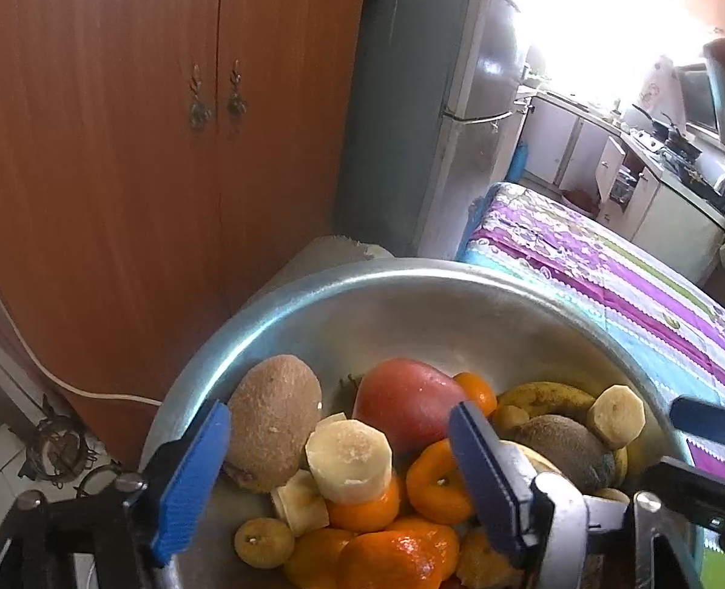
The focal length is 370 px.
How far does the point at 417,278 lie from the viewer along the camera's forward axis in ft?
0.649

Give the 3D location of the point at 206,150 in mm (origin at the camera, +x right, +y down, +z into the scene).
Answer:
(-205, -197, 443)

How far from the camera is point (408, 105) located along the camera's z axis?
721mm

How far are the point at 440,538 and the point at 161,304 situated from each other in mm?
498

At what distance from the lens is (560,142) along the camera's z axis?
245.1cm

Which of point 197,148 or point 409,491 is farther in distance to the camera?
point 197,148

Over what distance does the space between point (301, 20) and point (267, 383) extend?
566 mm

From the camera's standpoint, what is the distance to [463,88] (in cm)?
63.5

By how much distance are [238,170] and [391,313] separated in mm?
423

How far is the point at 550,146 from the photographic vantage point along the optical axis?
252.6 centimetres

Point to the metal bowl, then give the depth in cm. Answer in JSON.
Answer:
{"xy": [279, 319], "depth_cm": 16.6}

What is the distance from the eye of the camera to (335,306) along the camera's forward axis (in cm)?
18.5

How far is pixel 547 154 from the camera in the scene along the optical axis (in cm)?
257.0

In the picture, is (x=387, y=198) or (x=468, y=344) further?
(x=387, y=198)

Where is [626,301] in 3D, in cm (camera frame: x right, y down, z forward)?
(32.9, 0.2, 37.8)

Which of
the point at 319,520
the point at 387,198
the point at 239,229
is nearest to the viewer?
the point at 319,520

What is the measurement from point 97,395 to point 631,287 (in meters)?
0.772

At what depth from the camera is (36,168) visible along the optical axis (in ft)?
0.816
